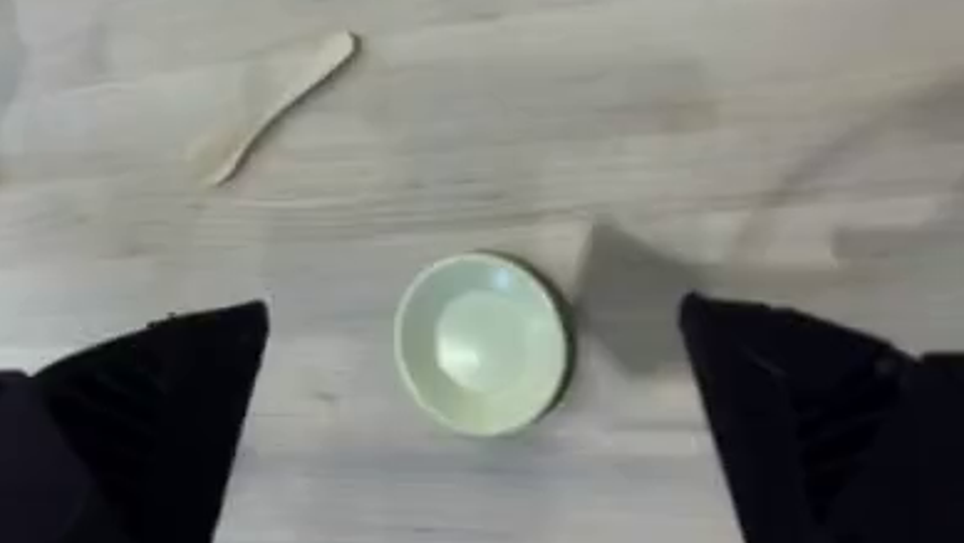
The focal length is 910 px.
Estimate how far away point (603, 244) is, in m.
0.379
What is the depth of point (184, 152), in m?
0.459
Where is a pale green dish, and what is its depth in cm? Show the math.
Location: (484, 338)
Edge pixels: (483, 251), (483, 435)
Span in pixels = 435 − 251 = 184 px
Real span ≈ 8.0 cm
Distance from the camera = focal length × real span ÷ span in pixels = 910 × 8.0 ÷ 184 = 39.6 cm
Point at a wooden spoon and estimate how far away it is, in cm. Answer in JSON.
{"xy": [271, 95], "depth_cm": 43.6}
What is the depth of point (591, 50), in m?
0.377
